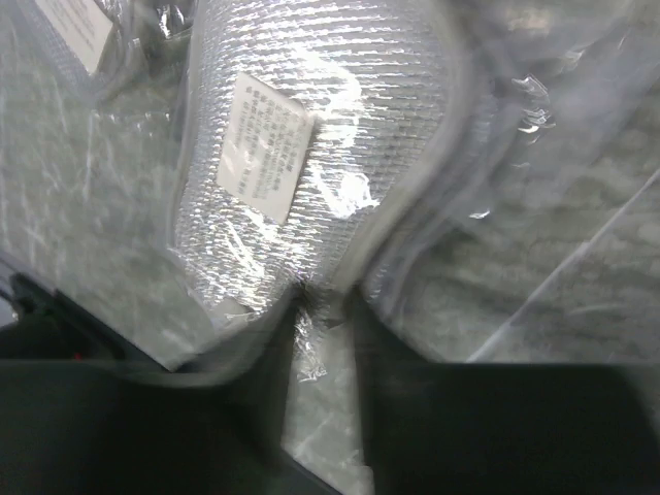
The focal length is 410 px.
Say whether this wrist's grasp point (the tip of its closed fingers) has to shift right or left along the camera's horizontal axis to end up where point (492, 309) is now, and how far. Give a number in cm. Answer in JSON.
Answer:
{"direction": "right", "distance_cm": 6.8}

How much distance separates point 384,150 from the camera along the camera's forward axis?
11.0 centimetres

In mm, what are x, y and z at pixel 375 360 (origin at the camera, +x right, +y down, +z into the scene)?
(8, 23, 81)

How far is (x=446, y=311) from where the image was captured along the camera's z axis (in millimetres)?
174

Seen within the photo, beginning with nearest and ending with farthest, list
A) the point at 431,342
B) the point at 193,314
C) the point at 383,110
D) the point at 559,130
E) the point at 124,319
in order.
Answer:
the point at 383,110, the point at 559,130, the point at 431,342, the point at 193,314, the point at 124,319

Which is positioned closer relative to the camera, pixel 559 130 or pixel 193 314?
pixel 559 130

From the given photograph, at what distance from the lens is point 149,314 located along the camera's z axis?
1.038 ft

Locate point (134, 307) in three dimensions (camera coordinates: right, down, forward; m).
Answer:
(-0.165, 0.051, 0.327)

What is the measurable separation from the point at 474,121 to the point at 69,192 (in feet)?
1.084

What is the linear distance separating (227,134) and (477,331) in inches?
4.90

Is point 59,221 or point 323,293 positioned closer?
point 323,293

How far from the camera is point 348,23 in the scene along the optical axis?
10.2 cm

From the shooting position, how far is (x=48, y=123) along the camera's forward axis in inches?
12.46

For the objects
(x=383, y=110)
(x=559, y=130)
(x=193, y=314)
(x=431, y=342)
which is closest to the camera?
(x=383, y=110)

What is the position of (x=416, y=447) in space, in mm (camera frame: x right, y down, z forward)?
(9, 22, 45)

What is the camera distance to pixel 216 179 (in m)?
0.138

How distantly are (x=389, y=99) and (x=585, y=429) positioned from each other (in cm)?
9.1

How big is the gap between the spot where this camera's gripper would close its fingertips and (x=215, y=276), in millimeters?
43

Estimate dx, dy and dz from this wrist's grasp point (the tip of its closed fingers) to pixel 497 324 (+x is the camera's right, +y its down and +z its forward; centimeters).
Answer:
(7.0, 1.3, 1.4)

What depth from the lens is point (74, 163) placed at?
31.3cm

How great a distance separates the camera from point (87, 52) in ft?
0.554

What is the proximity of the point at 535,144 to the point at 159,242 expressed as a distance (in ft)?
0.790

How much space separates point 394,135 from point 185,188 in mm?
81

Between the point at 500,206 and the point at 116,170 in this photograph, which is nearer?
the point at 500,206

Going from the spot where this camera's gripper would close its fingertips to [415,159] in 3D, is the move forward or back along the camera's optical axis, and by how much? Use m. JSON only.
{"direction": "back", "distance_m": 0.039}

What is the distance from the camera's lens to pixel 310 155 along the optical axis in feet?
0.385

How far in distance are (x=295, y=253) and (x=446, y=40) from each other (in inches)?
2.94
